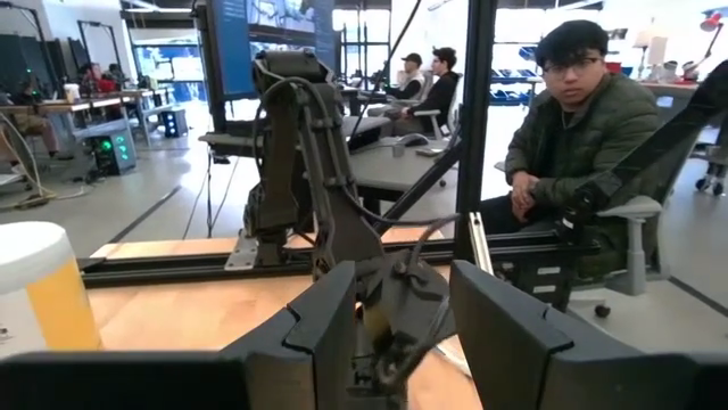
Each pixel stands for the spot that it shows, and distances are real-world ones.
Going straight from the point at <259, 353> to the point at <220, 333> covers 0.553 m.
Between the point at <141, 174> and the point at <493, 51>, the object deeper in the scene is the point at <141, 174>.
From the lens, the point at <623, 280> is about 1.309 m away.
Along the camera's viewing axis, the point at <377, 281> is 0.344 m out.
